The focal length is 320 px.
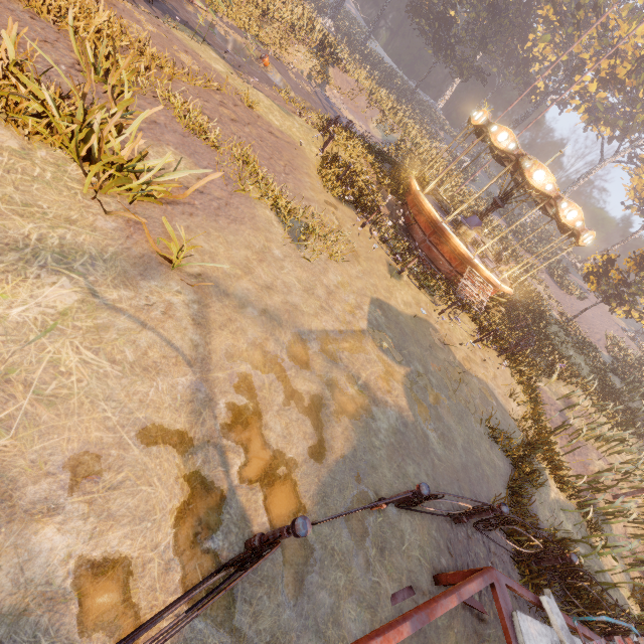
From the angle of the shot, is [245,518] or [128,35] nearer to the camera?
[245,518]

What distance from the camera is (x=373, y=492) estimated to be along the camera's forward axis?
478 centimetres

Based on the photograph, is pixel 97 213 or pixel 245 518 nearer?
pixel 245 518

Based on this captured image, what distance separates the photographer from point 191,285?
4.48 meters

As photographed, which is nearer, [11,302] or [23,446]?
[23,446]

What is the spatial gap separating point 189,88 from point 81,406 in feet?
28.5

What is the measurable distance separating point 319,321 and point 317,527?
341cm

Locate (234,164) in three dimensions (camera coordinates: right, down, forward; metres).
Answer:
(-2.03, -3.67, 7.50)

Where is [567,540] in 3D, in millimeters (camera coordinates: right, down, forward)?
(5743, 5130, 7547)

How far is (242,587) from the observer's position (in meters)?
3.07

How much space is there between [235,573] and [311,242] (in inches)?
261

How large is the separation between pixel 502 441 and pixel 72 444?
934 centimetres

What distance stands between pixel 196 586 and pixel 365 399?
3753mm

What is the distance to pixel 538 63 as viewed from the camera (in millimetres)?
55844

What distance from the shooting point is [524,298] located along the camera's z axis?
21516mm

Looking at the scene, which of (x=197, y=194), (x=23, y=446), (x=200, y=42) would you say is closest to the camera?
(x=23, y=446)

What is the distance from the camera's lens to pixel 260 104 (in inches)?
442

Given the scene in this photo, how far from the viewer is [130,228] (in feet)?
14.6

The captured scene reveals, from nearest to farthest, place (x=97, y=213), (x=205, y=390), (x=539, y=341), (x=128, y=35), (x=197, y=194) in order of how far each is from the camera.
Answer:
(x=205, y=390), (x=97, y=213), (x=197, y=194), (x=128, y=35), (x=539, y=341)

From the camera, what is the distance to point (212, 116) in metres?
8.21

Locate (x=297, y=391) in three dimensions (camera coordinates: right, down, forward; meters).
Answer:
(-0.38, 1.08, 4.95)

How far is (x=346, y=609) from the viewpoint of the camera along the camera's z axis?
3578 millimetres

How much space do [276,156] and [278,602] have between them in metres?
10.0
